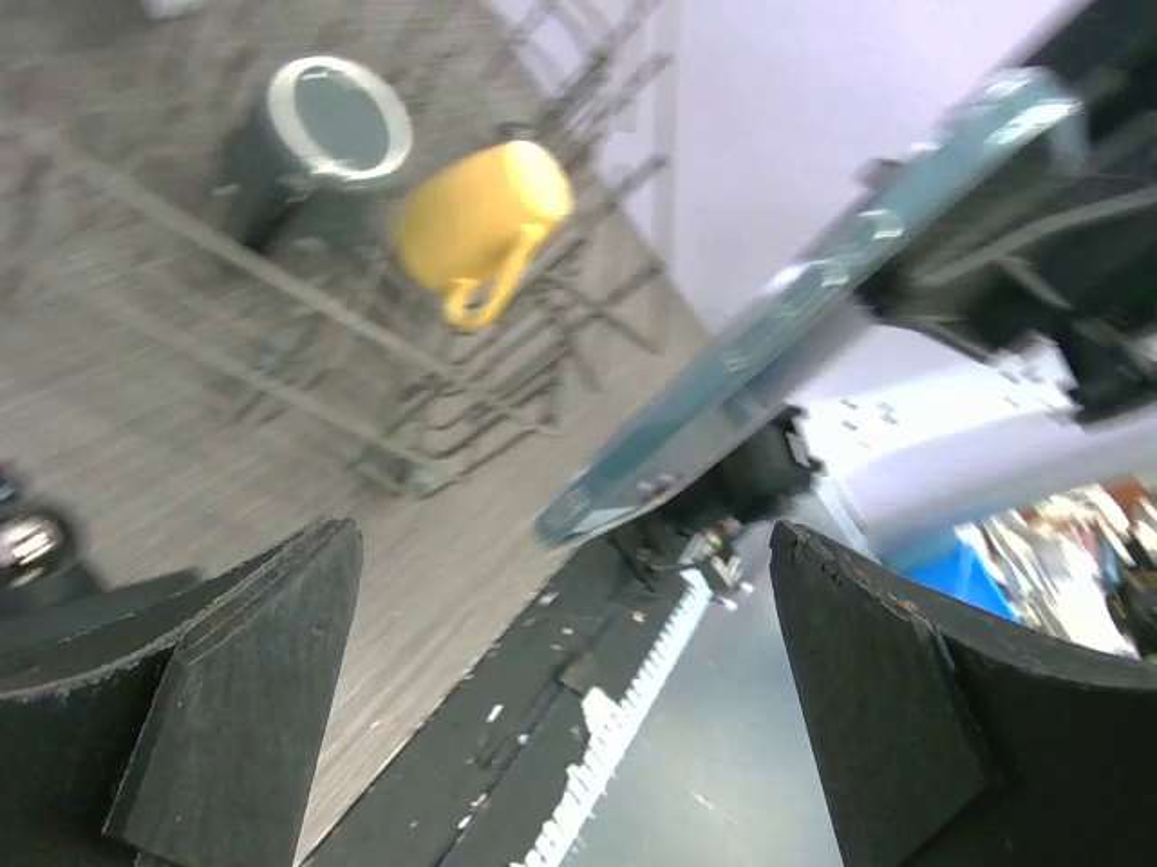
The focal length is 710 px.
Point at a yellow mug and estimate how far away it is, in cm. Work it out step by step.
Pixel: (472, 226)
Endpoints: (423, 286), (552, 157)
Apparent size = √((552 - 423)² + (286 - 157)²) = 182 px
True size ≈ 12.2 cm
Depth = focal length · true size / apparent size = 710 · 12.2 / 182 = 47.6 cm
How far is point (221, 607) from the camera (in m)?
0.091
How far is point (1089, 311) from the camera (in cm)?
20.0
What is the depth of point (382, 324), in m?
0.494
